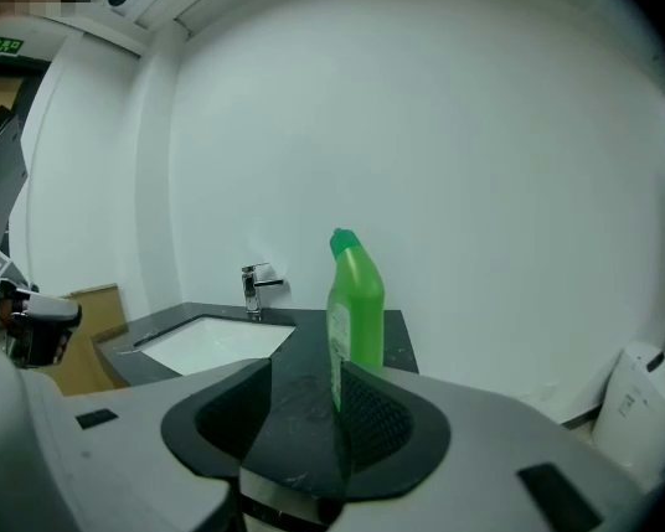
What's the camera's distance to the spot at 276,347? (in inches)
16.0 in
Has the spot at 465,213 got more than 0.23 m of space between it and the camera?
Yes
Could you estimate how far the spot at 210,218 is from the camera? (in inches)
26.4 in
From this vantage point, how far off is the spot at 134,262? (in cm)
56.5 cm
